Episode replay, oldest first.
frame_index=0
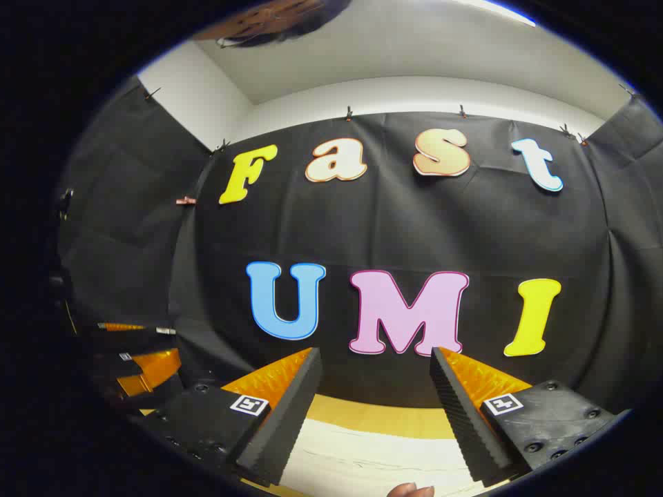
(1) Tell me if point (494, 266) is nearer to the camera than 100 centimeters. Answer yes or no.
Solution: yes
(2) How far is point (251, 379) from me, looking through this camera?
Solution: 9.5 centimeters
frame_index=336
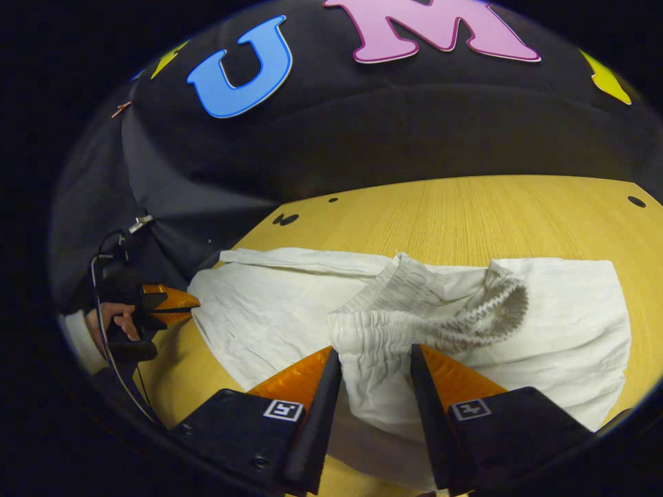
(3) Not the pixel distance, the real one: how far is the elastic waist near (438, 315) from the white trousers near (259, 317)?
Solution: 20.9 centimeters
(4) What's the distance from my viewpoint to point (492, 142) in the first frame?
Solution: 55.6 centimeters
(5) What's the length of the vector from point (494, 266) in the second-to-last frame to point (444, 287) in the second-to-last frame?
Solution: 17.0 centimeters
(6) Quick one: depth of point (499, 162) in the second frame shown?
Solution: 35.1 centimeters
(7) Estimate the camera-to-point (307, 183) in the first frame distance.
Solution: 76.4 centimeters
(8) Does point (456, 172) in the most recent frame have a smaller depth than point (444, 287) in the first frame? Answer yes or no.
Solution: yes
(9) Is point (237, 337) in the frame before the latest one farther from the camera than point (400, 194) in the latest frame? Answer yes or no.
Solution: yes
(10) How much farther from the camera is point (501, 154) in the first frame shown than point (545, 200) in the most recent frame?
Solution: 29.4 centimeters
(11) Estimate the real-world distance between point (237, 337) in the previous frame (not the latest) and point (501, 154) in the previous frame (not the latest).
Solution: 126.6 centimeters
